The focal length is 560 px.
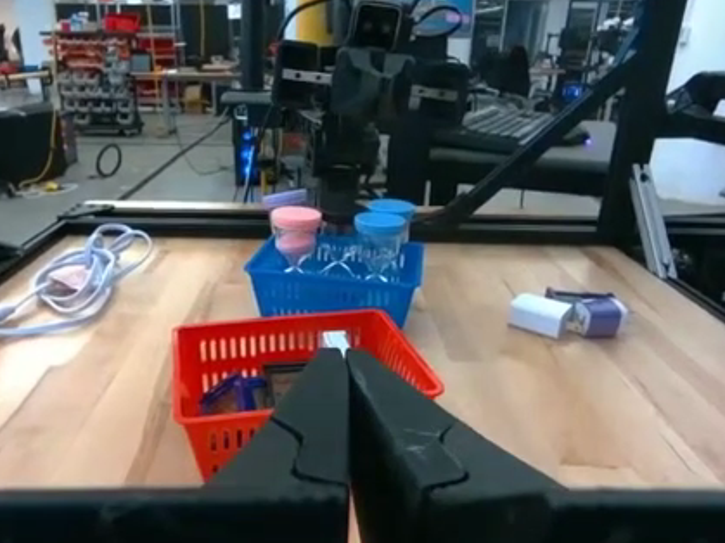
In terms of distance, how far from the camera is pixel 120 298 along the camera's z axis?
21.20 inches

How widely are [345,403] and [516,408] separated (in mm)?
357

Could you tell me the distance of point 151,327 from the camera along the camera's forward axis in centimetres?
48.5

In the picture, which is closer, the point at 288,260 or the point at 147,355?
the point at 147,355

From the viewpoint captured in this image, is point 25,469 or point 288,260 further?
point 288,260

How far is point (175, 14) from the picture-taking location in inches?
174.86

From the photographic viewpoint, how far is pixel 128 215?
0.744 metres

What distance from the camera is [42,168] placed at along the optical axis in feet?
12.518

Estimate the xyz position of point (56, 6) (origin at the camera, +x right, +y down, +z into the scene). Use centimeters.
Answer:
(-247.9, -215.7, 425.6)

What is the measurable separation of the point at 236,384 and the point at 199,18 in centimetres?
483.4

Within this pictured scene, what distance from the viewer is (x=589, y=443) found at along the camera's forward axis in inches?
14.94

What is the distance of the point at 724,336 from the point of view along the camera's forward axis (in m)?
0.538

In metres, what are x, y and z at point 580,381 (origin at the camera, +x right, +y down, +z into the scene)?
(0.165, 0.084, 0.449)

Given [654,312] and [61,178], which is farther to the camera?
[61,178]

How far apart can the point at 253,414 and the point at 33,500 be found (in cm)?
26.5

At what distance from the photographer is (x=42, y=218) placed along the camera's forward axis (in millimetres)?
3278

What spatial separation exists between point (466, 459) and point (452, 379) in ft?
1.262
